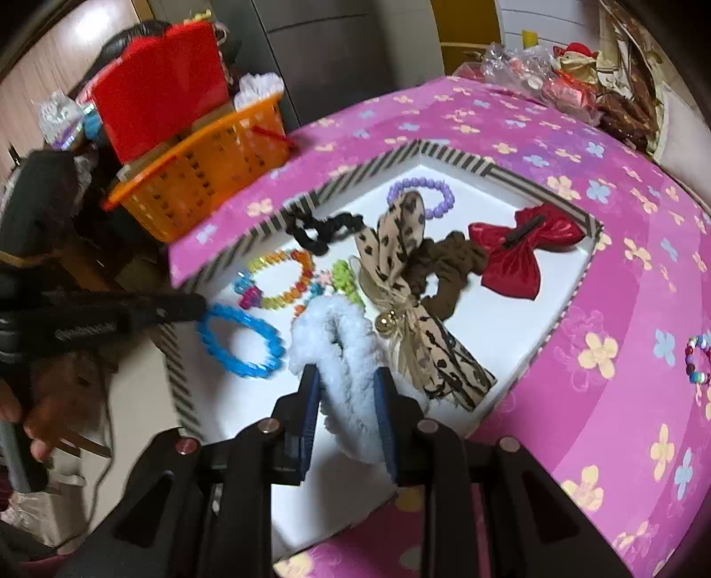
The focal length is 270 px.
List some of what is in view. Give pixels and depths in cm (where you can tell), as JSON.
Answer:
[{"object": "purple bracelet", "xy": [422, 196]}, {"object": "black scrunchie", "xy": [320, 231], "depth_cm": 22.8}, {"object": "brown scrunchie", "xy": [449, 271], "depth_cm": 16.7}, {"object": "leopard bow", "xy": [400, 267], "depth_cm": 16.1}, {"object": "fluffy white scrunchie", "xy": [338, 338], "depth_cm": 12.6}, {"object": "beaded bracelet", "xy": [696, 360]}]

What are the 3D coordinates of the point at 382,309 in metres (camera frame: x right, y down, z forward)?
(0.026, 0.004, 0.177)

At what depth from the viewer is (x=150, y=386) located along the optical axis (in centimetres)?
75.8

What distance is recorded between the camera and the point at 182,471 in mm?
51

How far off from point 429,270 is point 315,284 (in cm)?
8.4

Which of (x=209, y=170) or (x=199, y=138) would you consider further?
(x=209, y=170)

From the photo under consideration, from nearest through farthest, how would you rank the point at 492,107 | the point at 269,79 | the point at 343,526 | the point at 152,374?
the point at 343,526
the point at 269,79
the point at 492,107
the point at 152,374

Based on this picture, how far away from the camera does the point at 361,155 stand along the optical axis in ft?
1.126

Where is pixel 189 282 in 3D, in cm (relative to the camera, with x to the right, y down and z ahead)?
(-13.9, -1.9, 21.8)

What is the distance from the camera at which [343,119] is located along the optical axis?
18.62 inches

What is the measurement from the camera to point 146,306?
117mm

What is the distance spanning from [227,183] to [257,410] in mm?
331

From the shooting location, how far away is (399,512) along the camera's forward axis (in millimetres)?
113

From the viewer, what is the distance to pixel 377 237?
0.576ft

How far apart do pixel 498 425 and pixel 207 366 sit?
0.210m

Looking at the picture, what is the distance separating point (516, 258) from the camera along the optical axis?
0.553ft

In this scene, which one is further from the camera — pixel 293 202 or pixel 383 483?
pixel 293 202

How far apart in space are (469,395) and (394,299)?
73mm
